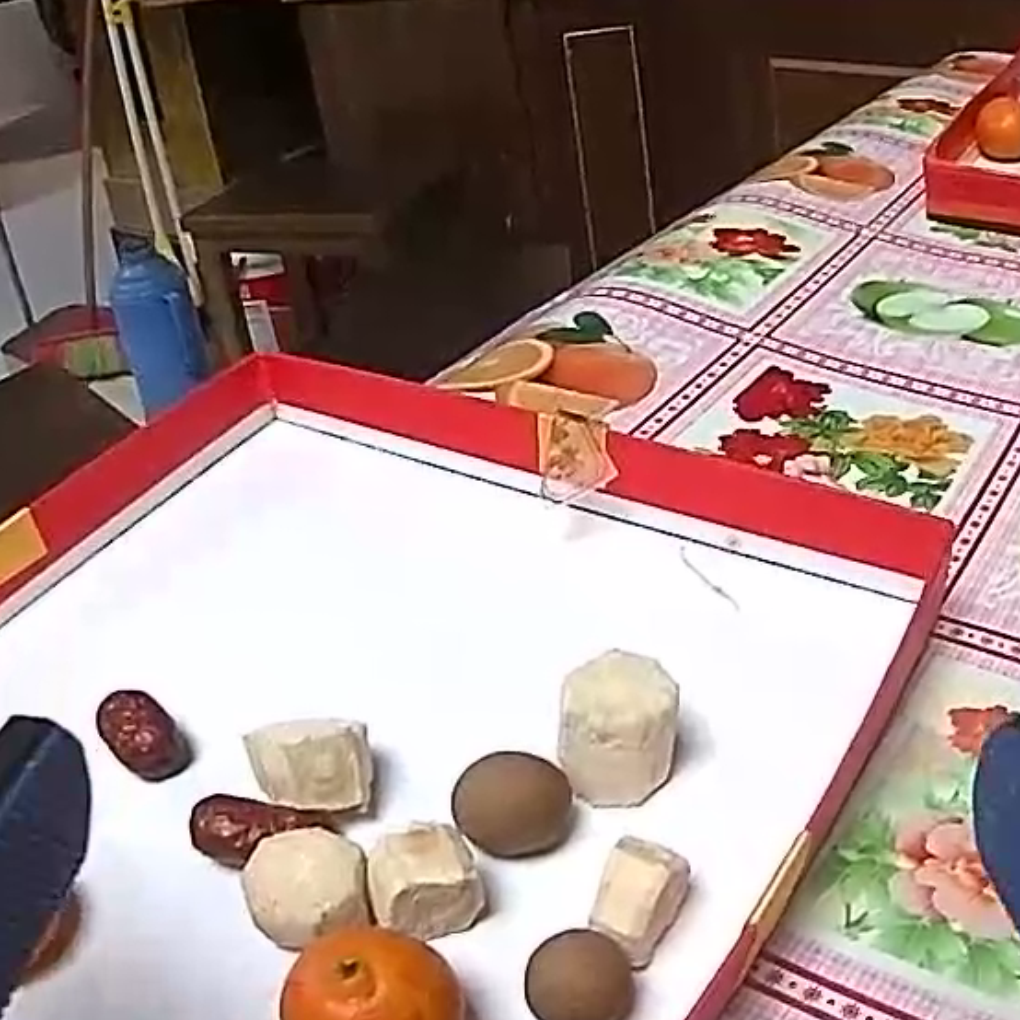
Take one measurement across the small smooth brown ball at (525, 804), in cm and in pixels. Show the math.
Physical size ≈ 2.6 cm
Edges: (452, 804), (573, 804)
Apparent size = 573 − 452 = 121 px
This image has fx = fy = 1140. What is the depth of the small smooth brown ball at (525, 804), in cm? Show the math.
Distance = focal length × physical size / apparent size = 1140 × 2.6 / 121 = 24.5 cm
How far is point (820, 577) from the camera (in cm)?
30.8
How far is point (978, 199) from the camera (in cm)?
51.1
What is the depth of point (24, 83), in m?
4.230
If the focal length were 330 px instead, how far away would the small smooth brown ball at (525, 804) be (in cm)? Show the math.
Distance = focal length × physical size / apparent size = 330 × 2.6 / 121 = 7.1 cm
